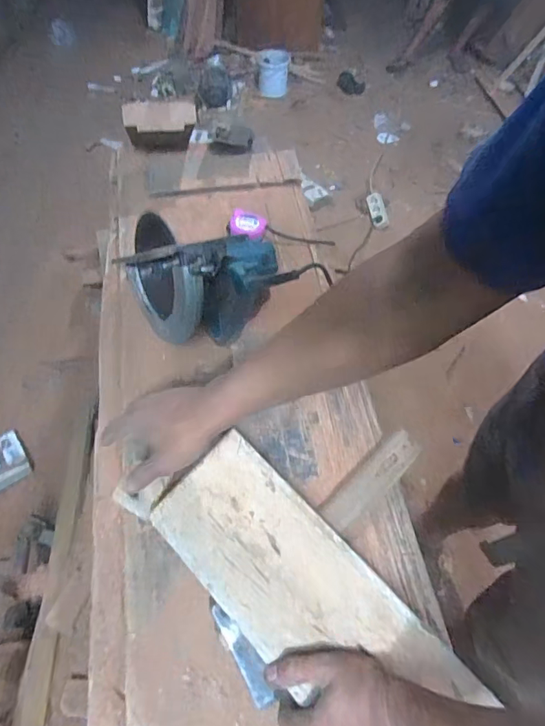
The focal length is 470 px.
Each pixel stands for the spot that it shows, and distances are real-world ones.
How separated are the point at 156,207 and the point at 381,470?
63.2 centimetres

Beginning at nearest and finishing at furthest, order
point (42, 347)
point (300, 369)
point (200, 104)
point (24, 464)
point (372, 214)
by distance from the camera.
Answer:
point (300, 369) < point (24, 464) < point (42, 347) < point (372, 214) < point (200, 104)

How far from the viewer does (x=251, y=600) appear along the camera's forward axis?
21.04 inches

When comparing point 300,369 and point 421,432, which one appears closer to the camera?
point 300,369

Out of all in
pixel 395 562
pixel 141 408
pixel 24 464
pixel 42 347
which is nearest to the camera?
pixel 141 408

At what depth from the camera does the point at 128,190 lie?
0.936m

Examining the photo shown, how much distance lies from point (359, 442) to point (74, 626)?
1.800ft

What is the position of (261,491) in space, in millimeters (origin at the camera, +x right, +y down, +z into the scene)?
(-15, 147, 584)

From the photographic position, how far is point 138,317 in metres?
0.785

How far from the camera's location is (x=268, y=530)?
0.568 m

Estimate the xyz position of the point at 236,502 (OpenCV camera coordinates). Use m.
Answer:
(-0.043, 0.158, 0.575)

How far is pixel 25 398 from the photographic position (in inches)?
63.08

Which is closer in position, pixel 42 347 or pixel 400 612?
pixel 400 612

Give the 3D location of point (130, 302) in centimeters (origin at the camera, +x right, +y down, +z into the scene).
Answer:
(-24.4, -10.6, 79.1)

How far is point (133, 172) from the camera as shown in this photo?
97.9cm

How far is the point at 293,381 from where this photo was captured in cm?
43.5

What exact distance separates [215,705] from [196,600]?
99 millimetres

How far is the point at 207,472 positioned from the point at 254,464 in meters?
0.058

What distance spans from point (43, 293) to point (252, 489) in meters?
1.461

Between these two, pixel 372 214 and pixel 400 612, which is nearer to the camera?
pixel 400 612

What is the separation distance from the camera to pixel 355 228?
2013 millimetres

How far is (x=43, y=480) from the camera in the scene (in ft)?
4.844

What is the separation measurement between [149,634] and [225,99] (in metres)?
2.538
